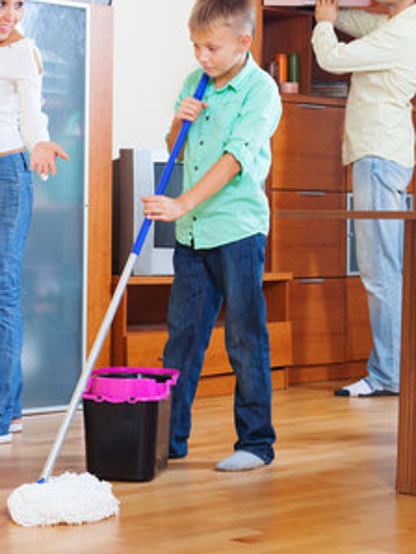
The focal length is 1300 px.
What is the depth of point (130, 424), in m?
3.094
